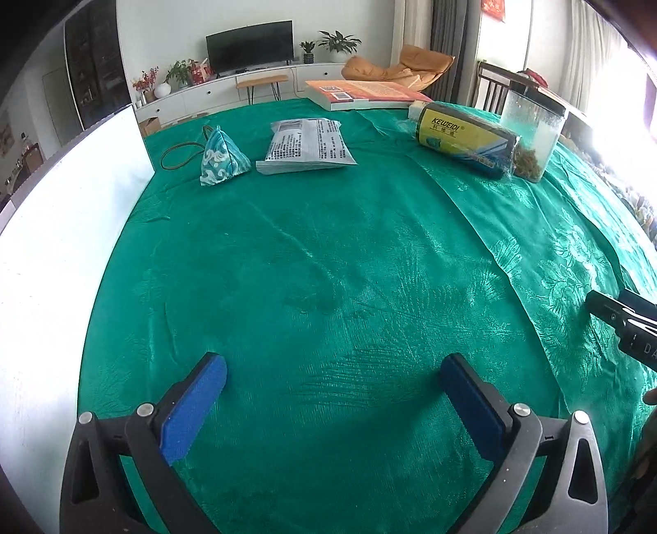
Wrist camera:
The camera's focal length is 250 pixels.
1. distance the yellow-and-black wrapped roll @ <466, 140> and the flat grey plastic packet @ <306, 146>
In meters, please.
0.164 m
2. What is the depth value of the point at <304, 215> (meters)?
0.173 m
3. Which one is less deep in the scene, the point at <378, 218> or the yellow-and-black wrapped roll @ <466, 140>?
The point at <378, 218>
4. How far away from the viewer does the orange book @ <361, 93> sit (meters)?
0.338 m
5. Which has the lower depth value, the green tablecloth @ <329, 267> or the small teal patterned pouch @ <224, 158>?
The green tablecloth
